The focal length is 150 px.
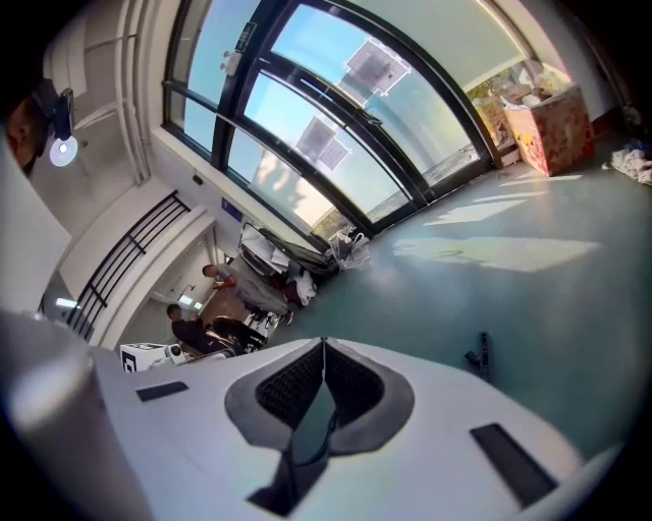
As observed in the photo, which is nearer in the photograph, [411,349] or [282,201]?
[411,349]

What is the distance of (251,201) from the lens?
2.104 meters

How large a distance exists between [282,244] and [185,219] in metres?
1.985

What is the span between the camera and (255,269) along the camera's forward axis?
236.6 centimetres

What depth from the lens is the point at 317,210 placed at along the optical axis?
207.6 cm

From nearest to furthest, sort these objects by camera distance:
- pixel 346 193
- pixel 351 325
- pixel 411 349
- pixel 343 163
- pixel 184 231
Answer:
pixel 411 349, pixel 351 325, pixel 343 163, pixel 346 193, pixel 184 231

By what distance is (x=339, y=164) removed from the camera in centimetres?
147.2

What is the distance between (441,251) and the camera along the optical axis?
95.5 centimetres

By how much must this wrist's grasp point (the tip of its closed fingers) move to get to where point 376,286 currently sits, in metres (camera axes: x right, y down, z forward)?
(0.463, 0.180, 1.212)

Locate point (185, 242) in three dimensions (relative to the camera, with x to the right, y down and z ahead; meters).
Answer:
(-2.401, -0.307, 2.094)

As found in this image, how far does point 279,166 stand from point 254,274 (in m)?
1.754

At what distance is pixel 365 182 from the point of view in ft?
5.012

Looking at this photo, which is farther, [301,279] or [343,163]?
[301,279]

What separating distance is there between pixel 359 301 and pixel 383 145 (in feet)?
4.832

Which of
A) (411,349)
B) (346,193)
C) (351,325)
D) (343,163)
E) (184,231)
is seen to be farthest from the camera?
(184,231)

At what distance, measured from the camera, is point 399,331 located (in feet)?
2.797

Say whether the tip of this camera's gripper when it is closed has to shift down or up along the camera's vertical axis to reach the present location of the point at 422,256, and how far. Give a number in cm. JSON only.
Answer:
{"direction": "up", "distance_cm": 8.1}

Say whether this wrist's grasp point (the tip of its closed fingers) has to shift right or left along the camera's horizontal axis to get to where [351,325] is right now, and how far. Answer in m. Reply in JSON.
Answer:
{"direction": "right", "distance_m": 0.233}

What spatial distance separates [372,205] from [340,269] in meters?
0.912

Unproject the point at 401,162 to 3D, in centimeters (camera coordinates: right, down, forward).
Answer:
(71.8, -92.4, 120.7)

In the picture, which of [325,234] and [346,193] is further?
[325,234]

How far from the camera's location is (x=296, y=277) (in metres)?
2.375

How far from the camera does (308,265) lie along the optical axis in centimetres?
206.5

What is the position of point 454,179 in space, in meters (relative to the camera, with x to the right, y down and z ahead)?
(1.231, -0.771, 1.098)

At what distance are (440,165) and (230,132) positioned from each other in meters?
2.500

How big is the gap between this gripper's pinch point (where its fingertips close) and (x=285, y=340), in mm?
2298

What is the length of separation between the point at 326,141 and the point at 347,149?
0.763 feet
